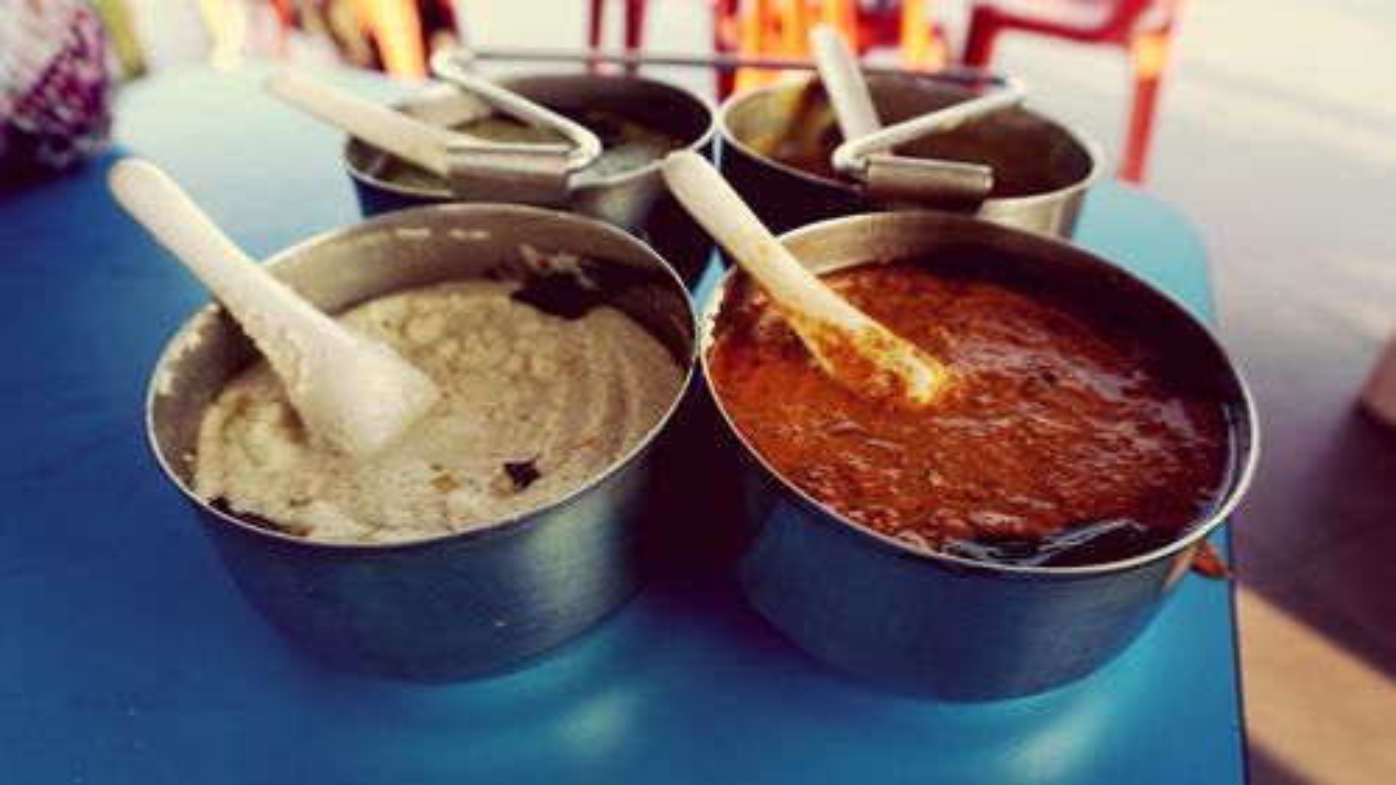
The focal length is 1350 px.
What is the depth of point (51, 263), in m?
0.47
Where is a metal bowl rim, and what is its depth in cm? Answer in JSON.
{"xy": [470, 532], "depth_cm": 26.8}
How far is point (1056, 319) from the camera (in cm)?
37.4
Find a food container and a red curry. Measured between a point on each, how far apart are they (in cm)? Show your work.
Food container: at (953, 593), depth ~ 27.3 cm
Red curry: at (989, 434), depth ~ 33.4 cm
Gap across the image ~ 3.7 cm
Depth gap = 33.4 - 27.3 = 6.1 cm
Total distance = sqrt(gap across the image**2 + depth gap**2) = sqrt(3.7**2 + 6.1**2) = 7.1 cm
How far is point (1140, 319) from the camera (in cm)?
36.2
